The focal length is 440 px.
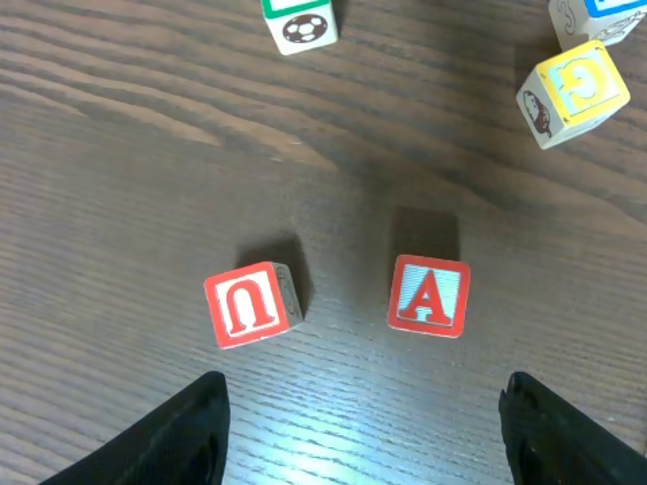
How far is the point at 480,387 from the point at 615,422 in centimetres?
6.1

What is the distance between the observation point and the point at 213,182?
0.732ft

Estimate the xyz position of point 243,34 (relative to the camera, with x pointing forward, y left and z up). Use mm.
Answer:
(229, 41, 107)

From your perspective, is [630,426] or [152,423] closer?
[152,423]

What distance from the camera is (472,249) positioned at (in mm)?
200

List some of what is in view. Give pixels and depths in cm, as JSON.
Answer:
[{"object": "block", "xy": [429, 295], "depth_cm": 17.2}]

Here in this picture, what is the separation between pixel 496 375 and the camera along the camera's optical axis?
193 mm

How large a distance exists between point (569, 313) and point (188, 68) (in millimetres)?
223

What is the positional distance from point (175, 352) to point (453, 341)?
0.435 feet

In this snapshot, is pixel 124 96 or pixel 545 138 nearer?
pixel 545 138

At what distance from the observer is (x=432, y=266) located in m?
0.17

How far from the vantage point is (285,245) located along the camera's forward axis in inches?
8.44

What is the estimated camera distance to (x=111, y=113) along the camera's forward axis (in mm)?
235

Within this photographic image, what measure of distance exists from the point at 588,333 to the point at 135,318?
21.5 centimetres

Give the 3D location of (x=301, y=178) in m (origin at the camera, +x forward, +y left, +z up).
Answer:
(0.216, 0.010, 0.031)

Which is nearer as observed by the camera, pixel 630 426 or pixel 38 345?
pixel 630 426

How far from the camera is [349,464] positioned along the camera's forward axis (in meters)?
0.20

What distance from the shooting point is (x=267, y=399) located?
20.9 centimetres
